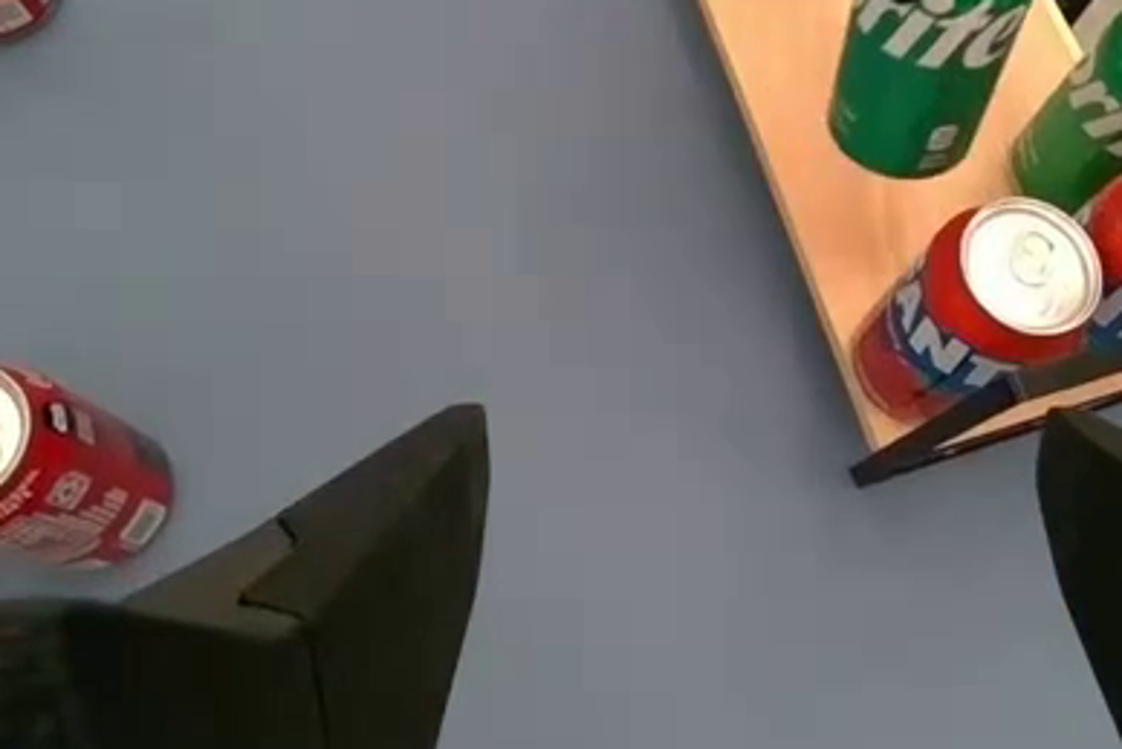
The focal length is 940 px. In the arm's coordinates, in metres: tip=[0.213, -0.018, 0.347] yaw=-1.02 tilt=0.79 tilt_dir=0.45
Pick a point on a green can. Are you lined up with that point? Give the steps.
Green can: pixel (929, 44)
Spot straight below the gripper: (632, 643)
Error right in the image ≈ 0.098 m
Error up in the image ≈ 0.202 m
Image right, in the arm's axes = (cos(yaw), sin(yaw)) = (cos(-1.02), sin(-1.02)) = (0.523, -0.852)
Image up, in the arm's axes = (-sin(yaw), cos(yaw)) = (0.852, 0.523)
Move = error right × image right + error up × image up = 0.098 × (0.523, -0.852) + 0.202 × (0.852, 0.523) = (0.223, 0.022) m
New position = tip + move = (0.213, -0.018) + (0.223, 0.022) = (0.436, 0.004) m
Length of the move = √(0.223² + 0.022²) = 0.224 m
Lined up (within 0.02 m)? 0.224 ≥ 0.02, so no
